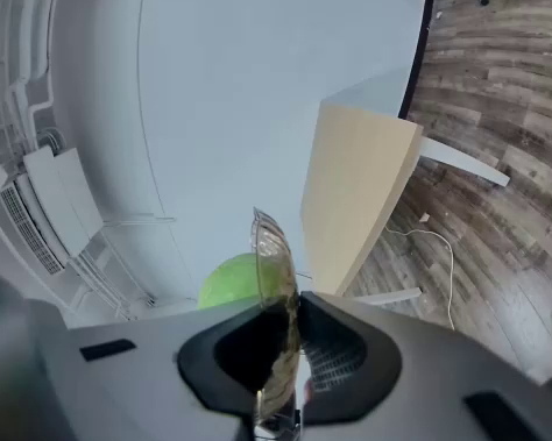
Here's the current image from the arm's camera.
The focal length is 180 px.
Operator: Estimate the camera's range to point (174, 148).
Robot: approximately 124.8 centimetres
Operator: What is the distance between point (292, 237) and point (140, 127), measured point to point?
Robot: approximately 176.2 centimetres
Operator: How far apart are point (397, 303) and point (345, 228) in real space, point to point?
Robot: approximately 114.7 centimetres
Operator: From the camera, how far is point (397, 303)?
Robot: approximately 123.5 centimetres
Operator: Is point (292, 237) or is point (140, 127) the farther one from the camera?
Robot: point (292, 237)
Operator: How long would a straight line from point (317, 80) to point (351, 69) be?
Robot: approximately 25.9 centimetres
